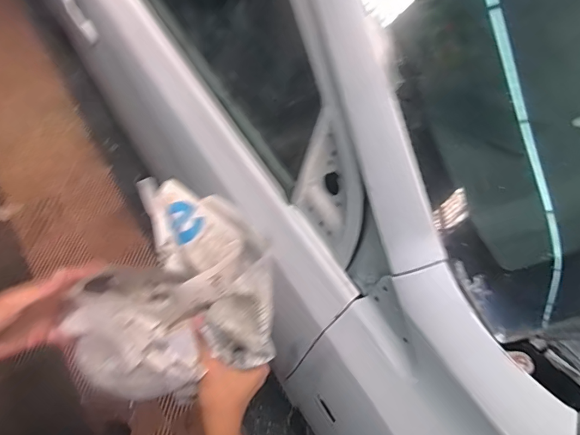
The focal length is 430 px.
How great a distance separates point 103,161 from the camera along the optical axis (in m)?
1.689

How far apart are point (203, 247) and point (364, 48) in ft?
1.021

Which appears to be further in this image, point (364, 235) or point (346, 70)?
point (364, 235)

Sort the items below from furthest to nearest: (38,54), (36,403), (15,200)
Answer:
(38,54)
(15,200)
(36,403)

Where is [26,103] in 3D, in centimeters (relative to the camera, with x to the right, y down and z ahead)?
(-112.9, -49.0, 180.5)

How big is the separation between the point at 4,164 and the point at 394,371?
5.212 feet

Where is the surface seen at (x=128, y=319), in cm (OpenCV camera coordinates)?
(-18.0, 11.4, 47.4)

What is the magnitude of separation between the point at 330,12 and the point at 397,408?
2.800ft

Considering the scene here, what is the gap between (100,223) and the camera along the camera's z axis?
1.595 m

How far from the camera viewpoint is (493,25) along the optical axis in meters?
0.516

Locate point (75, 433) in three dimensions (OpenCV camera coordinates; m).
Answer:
(-0.511, 0.516, 1.008)

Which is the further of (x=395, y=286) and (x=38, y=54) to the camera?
(x=38, y=54)

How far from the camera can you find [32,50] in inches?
76.93

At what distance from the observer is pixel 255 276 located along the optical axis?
0.510 m

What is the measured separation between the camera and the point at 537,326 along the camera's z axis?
55.3cm

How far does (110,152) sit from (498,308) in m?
1.569

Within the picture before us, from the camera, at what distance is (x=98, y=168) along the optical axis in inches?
65.86

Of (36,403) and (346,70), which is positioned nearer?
(346,70)

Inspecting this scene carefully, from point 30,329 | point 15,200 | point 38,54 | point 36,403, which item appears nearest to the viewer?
point 30,329

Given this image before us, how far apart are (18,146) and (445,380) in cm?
173.6

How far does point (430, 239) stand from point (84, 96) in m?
1.791

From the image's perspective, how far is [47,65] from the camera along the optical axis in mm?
1907

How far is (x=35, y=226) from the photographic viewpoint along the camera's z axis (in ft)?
4.997
